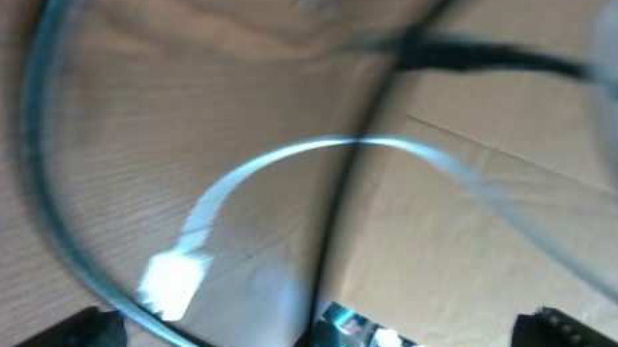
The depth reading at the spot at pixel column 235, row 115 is 258 millimetres.
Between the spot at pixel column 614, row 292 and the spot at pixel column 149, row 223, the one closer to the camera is the spot at pixel column 149, row 223.
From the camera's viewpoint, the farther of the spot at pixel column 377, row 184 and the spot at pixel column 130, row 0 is the spot at pixel column 377, row 184.
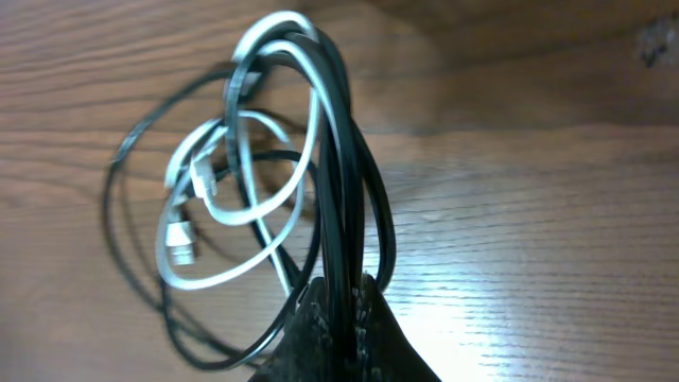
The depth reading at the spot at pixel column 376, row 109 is 158 millimetres.
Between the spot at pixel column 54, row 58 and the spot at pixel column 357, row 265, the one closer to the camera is the spot at pixel column 357, row 265.
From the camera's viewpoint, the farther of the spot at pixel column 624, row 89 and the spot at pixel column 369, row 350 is the spot at pixel column 624, row 89.
